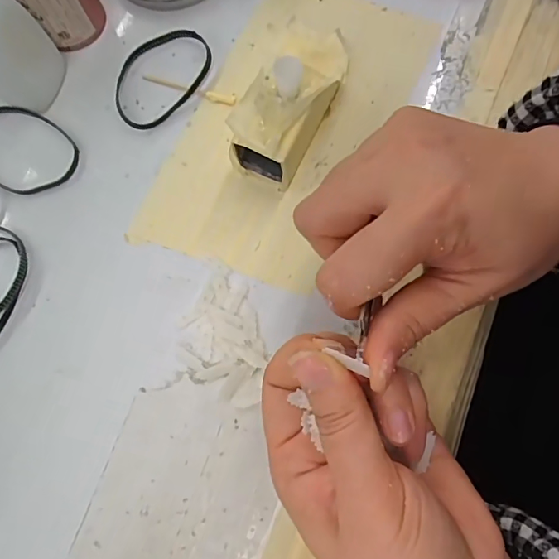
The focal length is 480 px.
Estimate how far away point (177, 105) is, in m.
0.28
